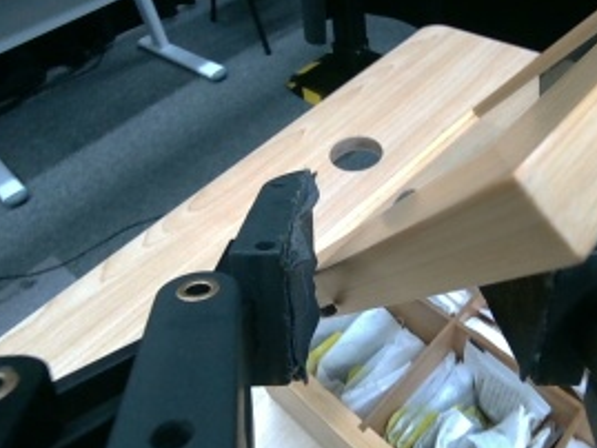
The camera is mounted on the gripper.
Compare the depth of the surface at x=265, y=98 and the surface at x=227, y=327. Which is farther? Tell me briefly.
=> The more distant is the surface at x=265, y=98.
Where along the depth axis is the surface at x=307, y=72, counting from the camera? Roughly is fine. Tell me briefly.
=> Its depth is about 1693 millimetres.
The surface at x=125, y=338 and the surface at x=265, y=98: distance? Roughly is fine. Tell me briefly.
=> About 1452 millimetres apart.
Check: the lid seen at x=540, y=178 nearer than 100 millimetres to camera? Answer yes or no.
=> Yes
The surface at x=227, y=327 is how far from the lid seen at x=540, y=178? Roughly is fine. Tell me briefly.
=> Around 47 millimetres, point to point.
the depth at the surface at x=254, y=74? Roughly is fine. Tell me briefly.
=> 1833 millimetres.
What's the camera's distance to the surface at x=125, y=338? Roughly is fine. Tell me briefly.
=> The surface at x=125, y=338 sits about 360 millimetres away.
